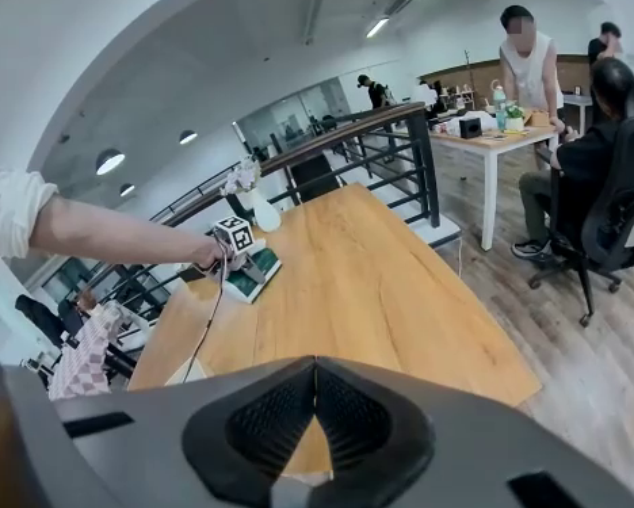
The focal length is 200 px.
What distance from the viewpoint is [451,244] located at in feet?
4.654

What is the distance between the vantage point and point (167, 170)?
5.182 m

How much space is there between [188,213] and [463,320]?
1479 mm

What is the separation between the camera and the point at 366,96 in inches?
199.86

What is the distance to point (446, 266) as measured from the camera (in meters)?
0.391

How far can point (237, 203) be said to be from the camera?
4.122ft

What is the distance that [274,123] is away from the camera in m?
5.389

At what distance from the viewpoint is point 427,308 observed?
341 millimetres

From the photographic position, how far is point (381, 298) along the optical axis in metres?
0.403

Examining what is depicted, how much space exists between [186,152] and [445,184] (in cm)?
646.7

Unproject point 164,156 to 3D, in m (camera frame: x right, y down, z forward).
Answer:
(-4.345, -2.800, 4.767)

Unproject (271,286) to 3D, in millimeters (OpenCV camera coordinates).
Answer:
(-133, 95, 588)

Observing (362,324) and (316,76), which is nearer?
(362,324)

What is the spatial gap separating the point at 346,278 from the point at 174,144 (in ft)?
21.619

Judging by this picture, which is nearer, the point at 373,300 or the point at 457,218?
the point at 373,300

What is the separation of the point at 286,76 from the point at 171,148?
3.703m

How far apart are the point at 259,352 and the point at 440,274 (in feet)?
1.385

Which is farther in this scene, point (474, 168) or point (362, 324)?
point (474, 168)

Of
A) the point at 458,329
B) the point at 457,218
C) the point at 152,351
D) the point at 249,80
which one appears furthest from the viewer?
the point at 249,80

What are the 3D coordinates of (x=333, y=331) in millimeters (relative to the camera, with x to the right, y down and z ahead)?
(33, 153, 389)

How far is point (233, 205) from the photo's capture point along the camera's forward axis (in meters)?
1.247

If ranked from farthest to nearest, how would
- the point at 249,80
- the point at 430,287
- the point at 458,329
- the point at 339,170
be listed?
1. the point at 249,80
2. the point at 339,170
3. the point at 430,287
4. the point at 458,329

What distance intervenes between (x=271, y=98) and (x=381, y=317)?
641.0cm
